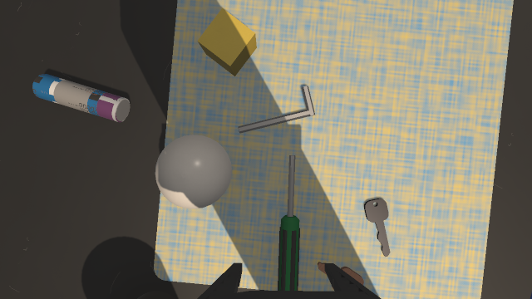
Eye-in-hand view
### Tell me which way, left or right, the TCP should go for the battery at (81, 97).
left

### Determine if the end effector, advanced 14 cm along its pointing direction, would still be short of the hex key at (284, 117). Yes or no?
no

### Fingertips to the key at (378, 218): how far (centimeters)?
12.1 cm

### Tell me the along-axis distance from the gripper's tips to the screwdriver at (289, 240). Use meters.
0.069 m

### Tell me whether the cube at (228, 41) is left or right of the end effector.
left

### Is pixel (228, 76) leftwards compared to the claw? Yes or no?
yes

